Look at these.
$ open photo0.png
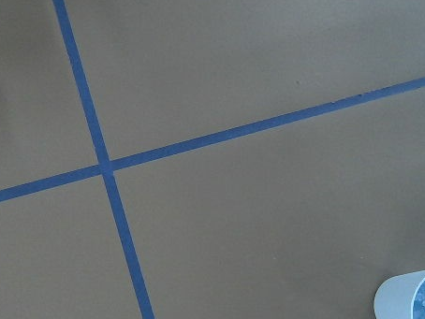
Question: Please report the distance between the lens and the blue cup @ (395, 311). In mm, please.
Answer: 351 millimetres

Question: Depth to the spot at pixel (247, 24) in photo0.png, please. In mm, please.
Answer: 453 millimetres

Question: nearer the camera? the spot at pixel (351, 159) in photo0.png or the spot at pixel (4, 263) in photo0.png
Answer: the spot at pixel (4, 263) in photo0.png

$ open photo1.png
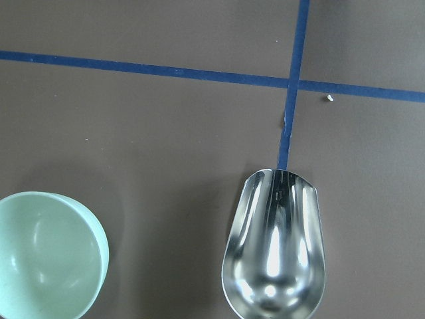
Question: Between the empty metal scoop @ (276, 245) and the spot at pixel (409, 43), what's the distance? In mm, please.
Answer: 240 millimetres

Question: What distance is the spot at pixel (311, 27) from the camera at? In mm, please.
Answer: 311 millimetres

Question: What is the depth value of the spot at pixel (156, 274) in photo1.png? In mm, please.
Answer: 341 millimetres

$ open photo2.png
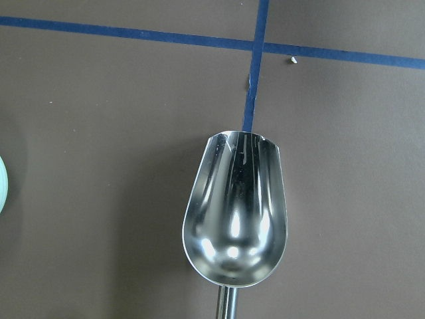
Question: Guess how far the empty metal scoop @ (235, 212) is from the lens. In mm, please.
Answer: 298 millimetres

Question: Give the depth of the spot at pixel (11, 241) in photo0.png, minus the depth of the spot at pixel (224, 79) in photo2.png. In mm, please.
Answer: 57 millimetres

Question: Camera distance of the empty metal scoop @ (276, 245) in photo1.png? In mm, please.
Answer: 302 millimetres

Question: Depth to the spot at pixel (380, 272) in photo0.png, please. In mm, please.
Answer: 410 millimetres

